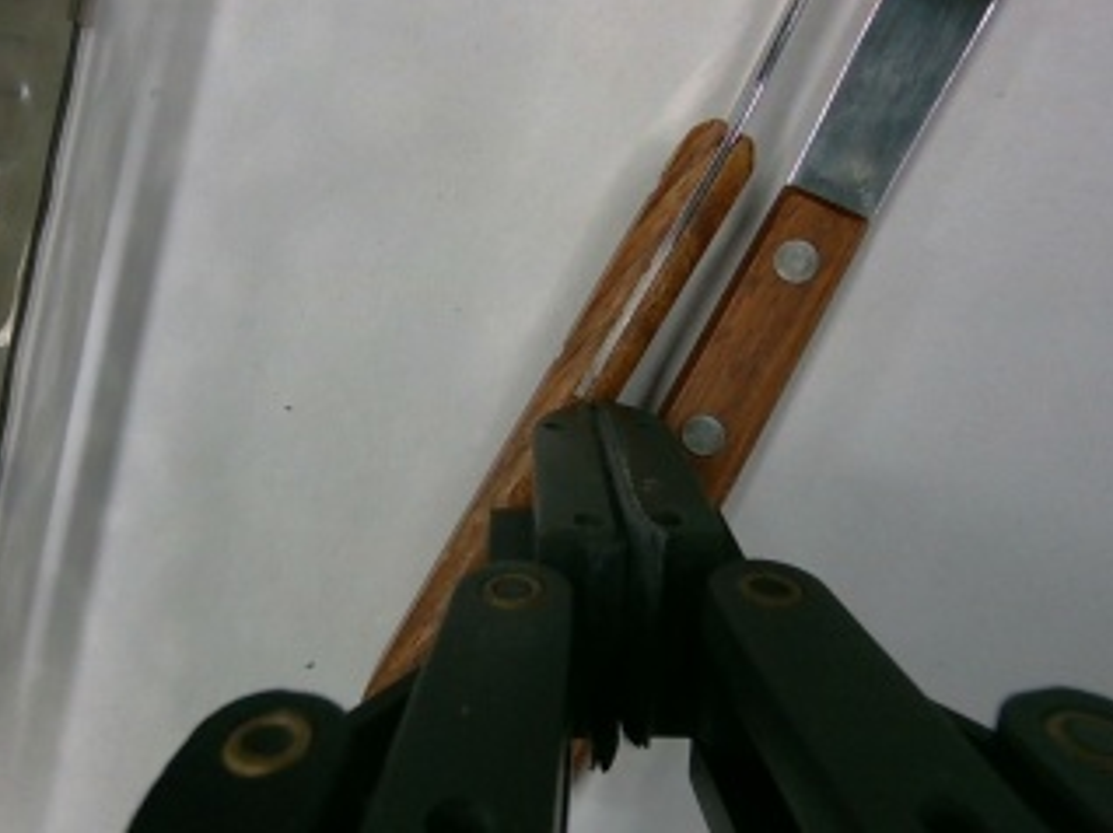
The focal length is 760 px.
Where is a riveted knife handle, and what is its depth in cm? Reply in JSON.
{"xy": [740, 365], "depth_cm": 10.7}
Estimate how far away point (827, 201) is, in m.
0.106
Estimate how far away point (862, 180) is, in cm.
10.7
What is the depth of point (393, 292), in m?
0.126
